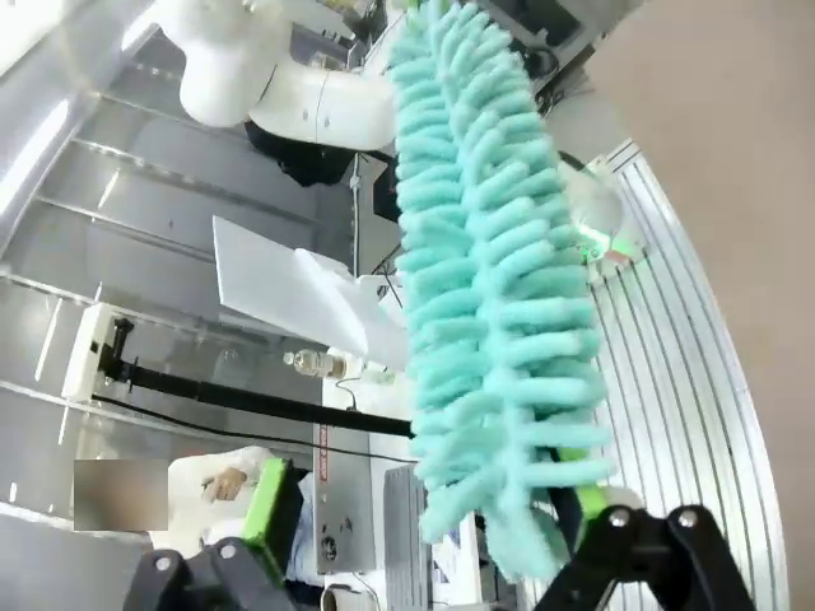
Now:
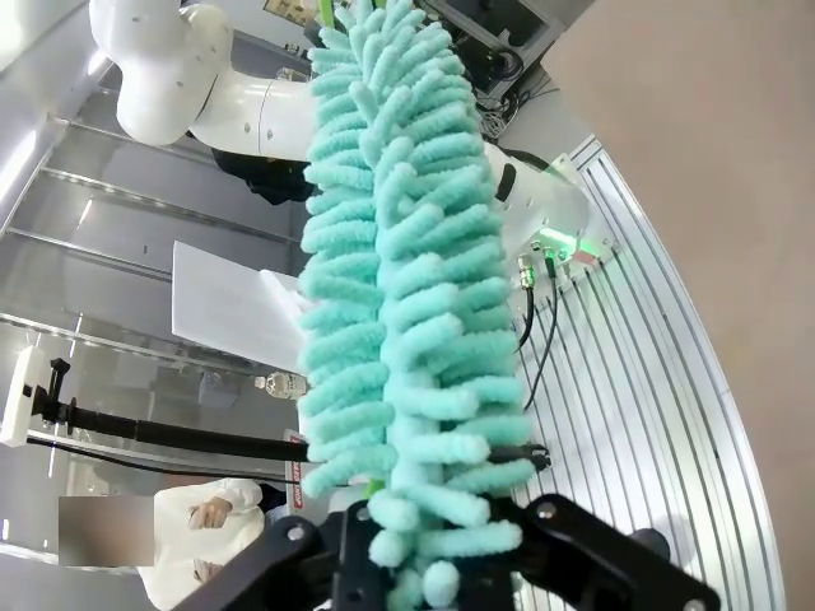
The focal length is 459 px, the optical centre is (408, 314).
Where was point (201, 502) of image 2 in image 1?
[216, 472]
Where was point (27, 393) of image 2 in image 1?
[94, 350]
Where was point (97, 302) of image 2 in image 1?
[120, 272]
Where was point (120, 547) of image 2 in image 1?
[136, 511]
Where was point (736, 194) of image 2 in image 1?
[764, 206]
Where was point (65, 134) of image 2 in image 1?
[97, 106]
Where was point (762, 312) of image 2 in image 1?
[781, 316]
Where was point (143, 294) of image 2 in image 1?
[167, 268]
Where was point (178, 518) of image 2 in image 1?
[193, 488]
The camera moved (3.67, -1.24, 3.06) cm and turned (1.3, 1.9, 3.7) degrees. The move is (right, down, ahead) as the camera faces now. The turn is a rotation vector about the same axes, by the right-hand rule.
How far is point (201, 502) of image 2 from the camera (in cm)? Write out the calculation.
Match in image 1: (216, 472)
Lens distortion: too large to triangulate
Estimated depth ≈ 129.1 cm
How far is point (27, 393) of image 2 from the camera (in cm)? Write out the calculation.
Match in image 1: (94, 350)
Lens distortion: too large to triangulate
Estimated depth ≈ 24.9 cm
